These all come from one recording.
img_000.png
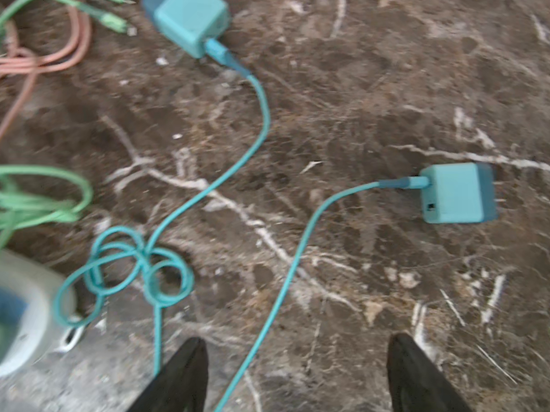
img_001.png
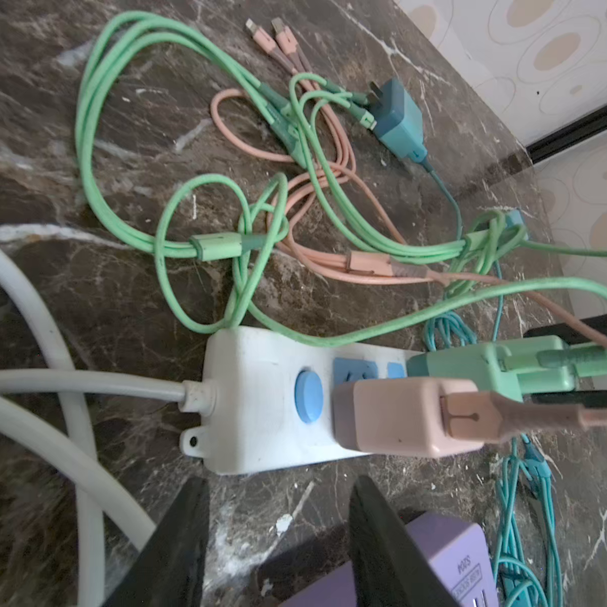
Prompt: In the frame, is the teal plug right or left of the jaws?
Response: Right

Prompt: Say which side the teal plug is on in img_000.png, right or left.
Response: Left

